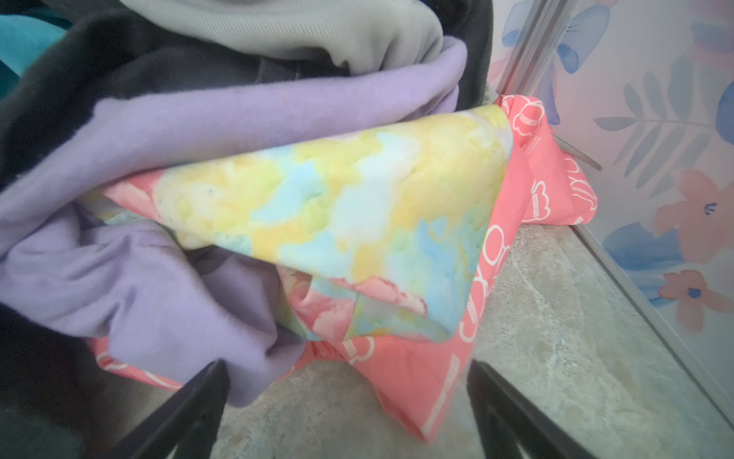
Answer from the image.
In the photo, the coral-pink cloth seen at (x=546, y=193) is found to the right of the gripper.
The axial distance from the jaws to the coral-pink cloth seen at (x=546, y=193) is 0.145 metres.
